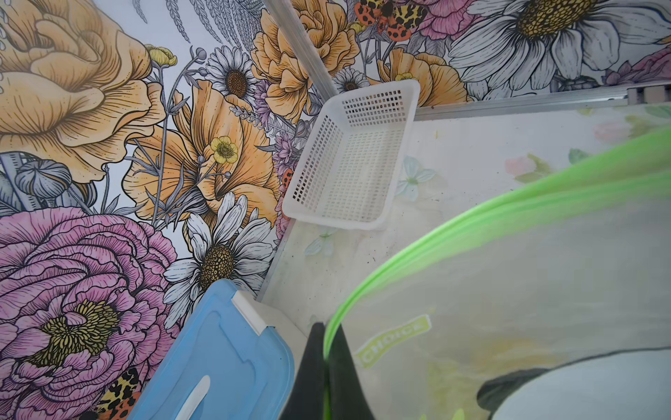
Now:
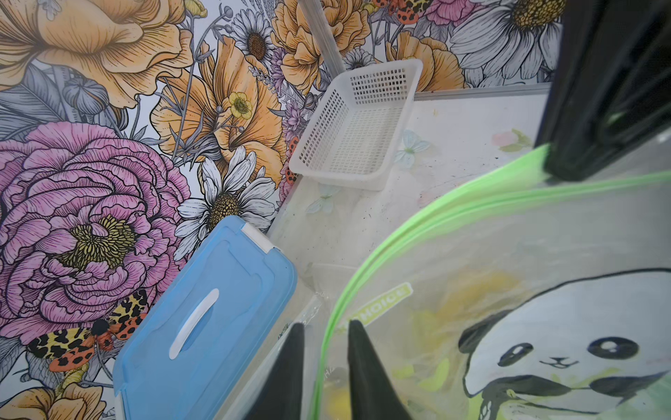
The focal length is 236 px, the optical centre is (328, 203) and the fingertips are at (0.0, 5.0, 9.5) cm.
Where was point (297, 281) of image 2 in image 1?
[293, 372]
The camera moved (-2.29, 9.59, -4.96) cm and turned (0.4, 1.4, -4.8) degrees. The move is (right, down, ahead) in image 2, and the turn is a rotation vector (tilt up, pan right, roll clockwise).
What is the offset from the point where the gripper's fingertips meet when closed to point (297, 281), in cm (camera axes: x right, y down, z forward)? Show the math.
In image 1: (293, 372)
Lens distortion: small
With the camera's turn undone = (293, 372) rotated by (-0.4, -1.4, 4.8) degrees = (273, 371)
Parallax in y = 371 - 281 = 90 px
Pixels from centre = 371 - 203 = 168 px
Depth = (focal length * move down - pixels from centre * move ahead) / parallax = (236 * 9.59 - 168 * (-4.96)) / 90 = (2263.24 - (-833.28)) / 90 = 3096.52 / 90 = 34.4 cm
Right of the camera: about -4.6 cm
Down from the camera: about 10.6 cm
From the fingertips = (right, down, depth) - fingertips = (-4.6, 10.6, 34.4) - (0.0, 5.0, 9.5) = (-4.6, 5.6, 24.9) cm
Between the fingers? no
